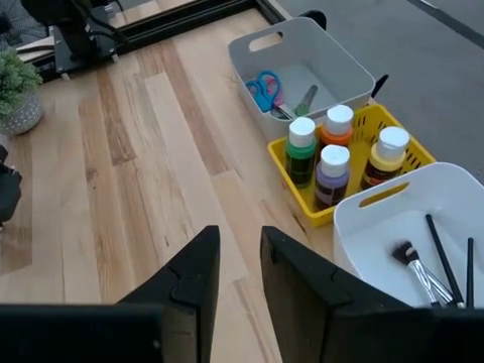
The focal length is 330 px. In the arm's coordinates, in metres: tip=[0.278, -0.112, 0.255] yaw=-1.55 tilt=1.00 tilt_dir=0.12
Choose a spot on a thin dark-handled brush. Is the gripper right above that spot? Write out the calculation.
Thin dark-handled brush: pixel (428, 217)
Where the gripper would land: (264, 360)
Gap right in the picture ≈ 0.198 m
Gap up in the picture ≈ 0.136 m
Picture right, in the arm's axes = (cos(yaw), sin(yaw)) = (cos(-1.55), sin(-1.55)) = (0.021, -1.000)
Picture up, in the arm's axes = (-sin(yaw), cos(yaw)) = (1.000, 0.021)
Move = gap right × picture right + gap up × picture up = 0.198 × (0.021, -1.000) + 0.136 × (1.000, 0.021) = (0.140, -0.195) m
Goal = tip + move = (0.278, -0.112) + (0.140, -0.195) = (0.418, -0.307) m
Distance to move = √(0.140² + (-0.195)²) = 0.240 m
Lined up (within 0.02 m)? 0.240 ≥ 0.02, so no
